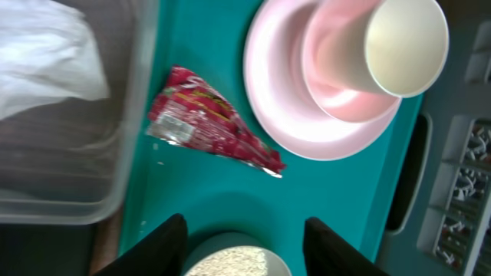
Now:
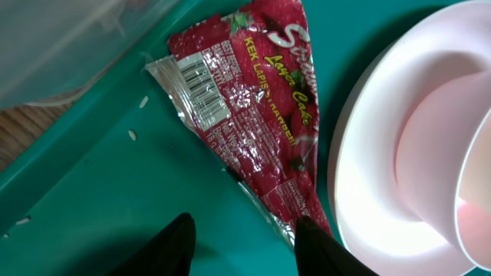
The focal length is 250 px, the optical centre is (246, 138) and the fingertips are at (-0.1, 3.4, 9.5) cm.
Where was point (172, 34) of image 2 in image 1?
[146, 114]
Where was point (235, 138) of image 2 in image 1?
[204, 136]
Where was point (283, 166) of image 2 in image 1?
[234, 134]
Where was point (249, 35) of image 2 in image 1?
[177, 92]
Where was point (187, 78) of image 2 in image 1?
[165, 126]
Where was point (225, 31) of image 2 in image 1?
[166, 98]
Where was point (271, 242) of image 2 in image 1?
[257, 174]
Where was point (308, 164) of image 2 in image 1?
[242, 128]
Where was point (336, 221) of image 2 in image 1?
[272, 138]
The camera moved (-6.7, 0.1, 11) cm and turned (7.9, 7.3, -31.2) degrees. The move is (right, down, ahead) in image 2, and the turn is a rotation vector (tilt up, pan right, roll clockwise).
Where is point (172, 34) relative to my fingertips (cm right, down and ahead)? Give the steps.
Same point in image 1: (146, 114)
Lens distortion: small
Without the rotation = (146, 114) rotated by (-7.9, -7.3, 31.2) degrees = (130, 88)
Shift in y = 88 - 34 = 54 px
Pixels from centre = 88 - 138 = -50 px
Depth = (focal length * move down - pixels from centre * move ahead) / shift = (250 * 0.1 - (-50) * 11) / 54 = (25 - (-550)) / 54 = 575 / 54 = 10.6 cm
Right of the camera = (x - centre x) * depth / focal length = (172 - 246) * 10.6 / 250 = -3.1 cm
Down from the camera = (y - centre y) * depth / focal length = (34 - 138) * 10.6 / 250 = -4.4 cm
Offset = (right, down, depth) - fingertips = (-3.1, -4.4, 10.6) - (-0.1, 3.4, 9.5) = (-3.0, -7.8, 1.1) cm
Would the fingertips close on that exact spot? no
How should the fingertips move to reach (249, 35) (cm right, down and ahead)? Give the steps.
Same point in image 1: (177, 92)
Lens distortion: small
Without the rotation = (177, 92) rotated by (-7.9, -7.3, 31.2) degrees = (171, 87)
Shift in x = 171 - 249 = -78 px
Pixels from centre = 171 - 246 = -75 px
Depth = (focal length * move right - pixels from centre * move ahead) / shift = (250 * (-6.7) - (-75) * 11) / (-78) = (-1675 - (-825)) / (-78) = -850 / (-78) = 10.9 cm
Right of the camera = (x - centre x) * depth / focal length = (249 - 246) * 10.9 / 250 = 0.1 cm
Down from the camera = (y - centre y) * depth / focal length = (35 - 138) * 10.9 / 250 = -4.5 cm
Offset = (right, down, depth) - fingertips = (0.1, -4.5, 10.9) - (-0.1, 3.4, 9.5) = (0.2, -7.9, 1.4) cm
Would the fingertips close on that exact spot? no
